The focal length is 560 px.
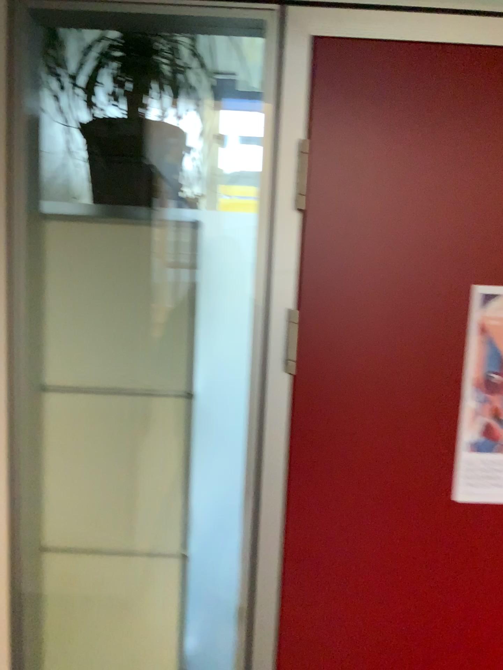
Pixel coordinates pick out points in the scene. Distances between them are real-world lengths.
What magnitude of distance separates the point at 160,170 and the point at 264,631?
3.27 feet

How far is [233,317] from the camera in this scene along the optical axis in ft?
3.67

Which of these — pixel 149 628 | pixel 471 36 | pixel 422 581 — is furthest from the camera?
pixel 149 628

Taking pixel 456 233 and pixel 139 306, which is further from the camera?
pixel 139 306

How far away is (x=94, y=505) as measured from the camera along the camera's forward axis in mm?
1192

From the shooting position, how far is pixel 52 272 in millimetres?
1116

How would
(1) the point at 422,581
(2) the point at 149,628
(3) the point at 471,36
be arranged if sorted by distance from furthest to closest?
(2) the point at 149,628
(1) the point at 422,581
(3) the point at 471,36

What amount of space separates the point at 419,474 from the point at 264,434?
12.1 inches

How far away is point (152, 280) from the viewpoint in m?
1.13

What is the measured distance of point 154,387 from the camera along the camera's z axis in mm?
1163

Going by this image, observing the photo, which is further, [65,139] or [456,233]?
[65,139]

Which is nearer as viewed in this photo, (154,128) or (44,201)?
(44,201)

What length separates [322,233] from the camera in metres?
1.02

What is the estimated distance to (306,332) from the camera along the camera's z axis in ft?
3.40

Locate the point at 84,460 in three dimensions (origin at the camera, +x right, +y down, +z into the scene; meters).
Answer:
(-0.35, 0.28, 1.18)

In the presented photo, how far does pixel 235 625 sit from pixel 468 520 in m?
0.52

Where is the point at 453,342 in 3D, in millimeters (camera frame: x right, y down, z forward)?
(379, 29, 1041)

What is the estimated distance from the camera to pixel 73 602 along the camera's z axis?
47.8 inches

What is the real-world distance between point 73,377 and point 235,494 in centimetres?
42

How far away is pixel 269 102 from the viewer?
101cm

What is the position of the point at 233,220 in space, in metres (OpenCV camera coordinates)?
(-0.03, -0.21, 1.09)

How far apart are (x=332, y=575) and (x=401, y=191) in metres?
0.75

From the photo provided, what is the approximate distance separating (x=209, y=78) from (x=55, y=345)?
705mm
